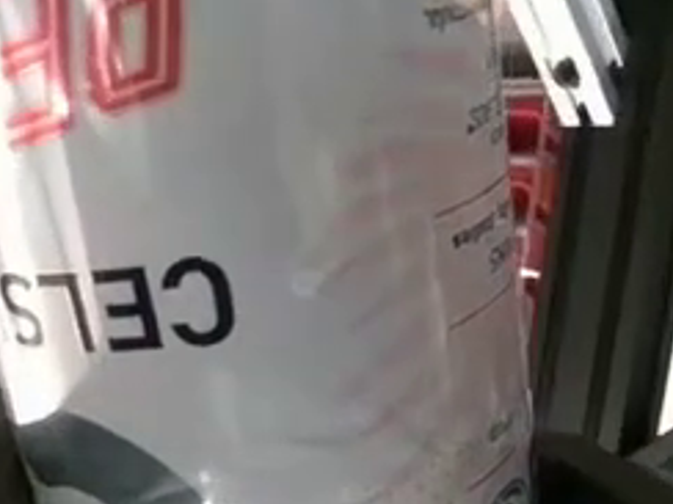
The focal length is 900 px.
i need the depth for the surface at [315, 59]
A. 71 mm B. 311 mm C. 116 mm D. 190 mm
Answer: A. 71 mm
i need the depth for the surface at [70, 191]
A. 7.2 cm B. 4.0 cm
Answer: A. 7.2 cm
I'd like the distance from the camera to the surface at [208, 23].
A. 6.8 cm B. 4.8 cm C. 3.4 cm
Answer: A. 6.8 cm
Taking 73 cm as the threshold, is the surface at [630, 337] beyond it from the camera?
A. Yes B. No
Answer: B. No
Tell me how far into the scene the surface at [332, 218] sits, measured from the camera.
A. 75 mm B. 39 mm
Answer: A. 75 mm
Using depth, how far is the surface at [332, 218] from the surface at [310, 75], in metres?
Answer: 0.012 m
